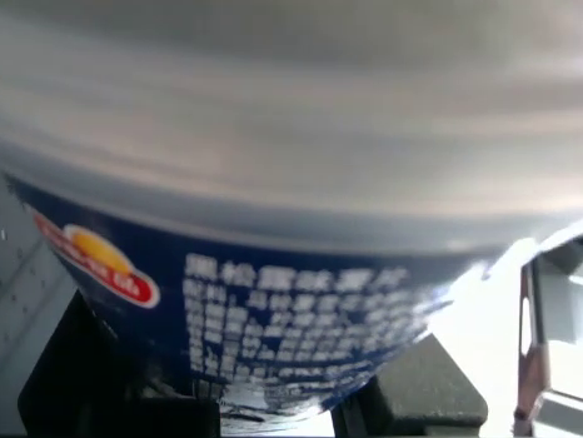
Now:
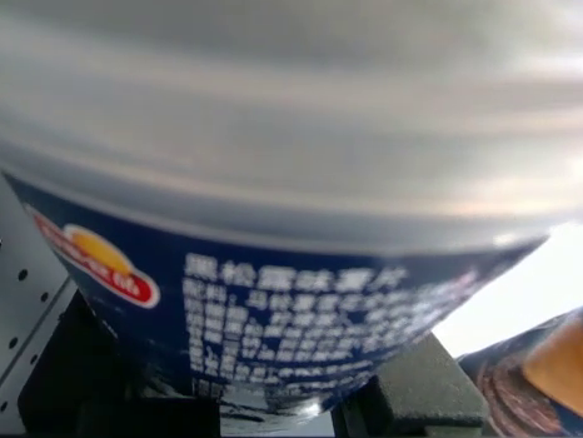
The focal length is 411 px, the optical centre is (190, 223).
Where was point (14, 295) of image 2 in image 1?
out of view
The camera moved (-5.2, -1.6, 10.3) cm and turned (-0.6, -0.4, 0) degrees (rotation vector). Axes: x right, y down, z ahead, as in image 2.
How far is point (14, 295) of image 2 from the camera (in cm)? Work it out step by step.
Match in image 1: out of view, so can't triangulate
Depth ≈ 18.0 cm
